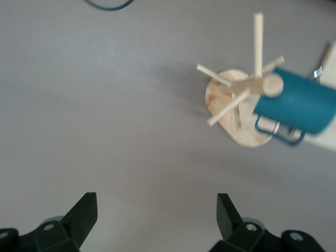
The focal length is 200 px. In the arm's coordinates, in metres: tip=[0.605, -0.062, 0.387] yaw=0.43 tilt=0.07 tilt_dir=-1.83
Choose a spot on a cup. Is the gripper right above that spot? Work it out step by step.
Cup: pixel (299, 103)
Where the gripper would land: (172, 130)
Error right in the image ~ 0.183 m
Error up in the image ~ 0.076 m
Image right, in the arm's axes = (cos(yaw), sin(yaw)) = (cos(0.43), sin(0.43)) = (0.909, 0.417)
Image up, in the arm's axes = (-sin(yaw), cos(yaw)) = (-0.417, 0.909)
Move = error right * image right + error up * image up = 0.183 * (0.909, 0.417) + 0.076 * (-0.417, 0.909) = (0.135, 0.145) m
Target = tip + move = (0.605, -0.062) + (0.135, 0.145) = (0.740, 0.083) m
Length of the move = sqrt(0.135**2 + 0.145**2) = 0.198 m
Lined up (within 0.02 m)? 0.198 >= 0.02, so no
